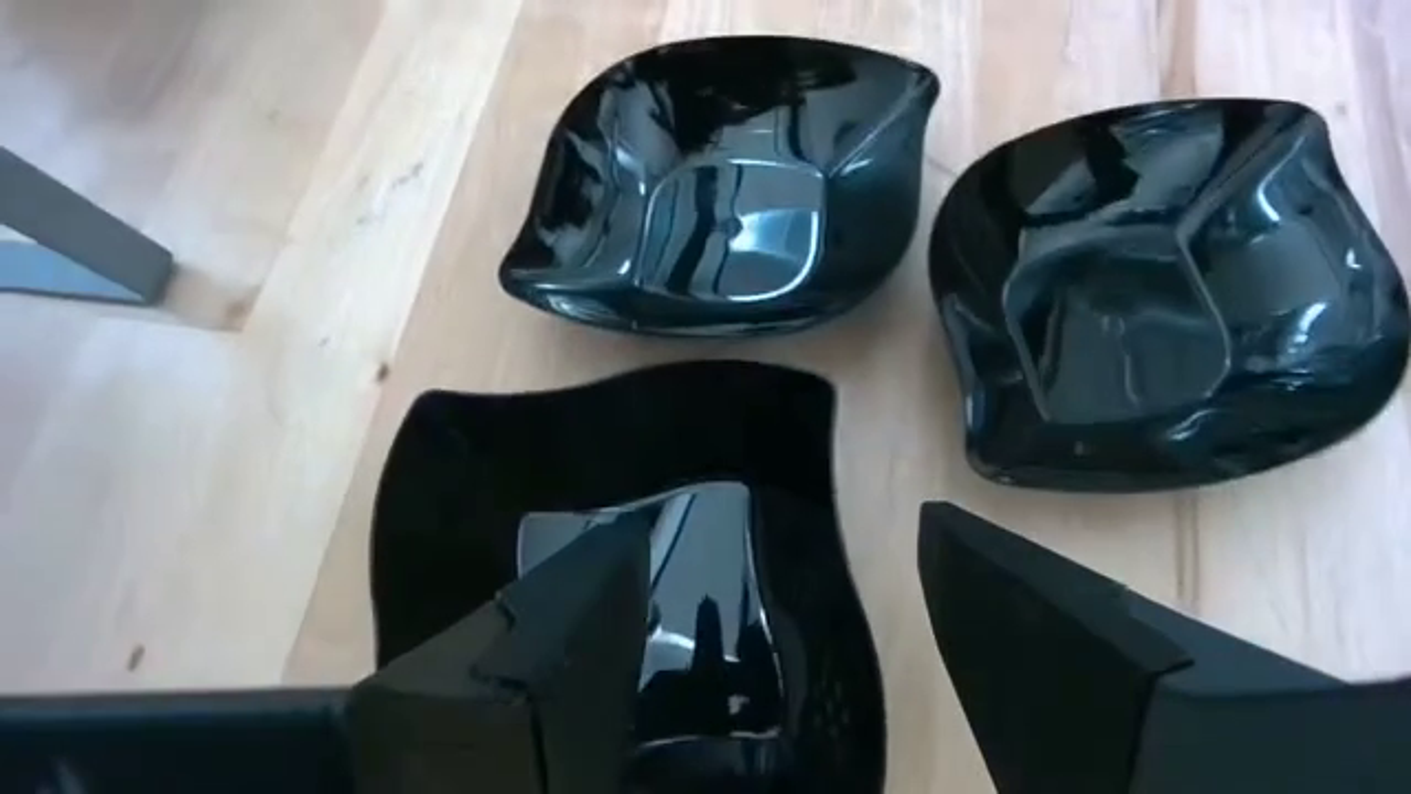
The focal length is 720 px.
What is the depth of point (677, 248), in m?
0.164
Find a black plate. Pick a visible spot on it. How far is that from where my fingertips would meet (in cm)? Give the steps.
Where the fingertips would meet: pixel (777, 528), depth ~ 11.0 cm
Black plate: pixel (1169, 287), depth ~ 13.9 cm
Ahead = object depth - fingertip depth = 13.9 - 11.0 = 2.9 cm
Right of the fingertips ~ 8.0 cm
Down from the fingertips ~ -4.2 cm
Straight-line distance = sqrt(ahead**2 + right**2 + down**2) = sqrt(2.9**2 + 8.0**2 + (-4.2)**2) = 9.5 cm
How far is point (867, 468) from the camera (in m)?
0.163
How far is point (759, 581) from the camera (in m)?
0.134
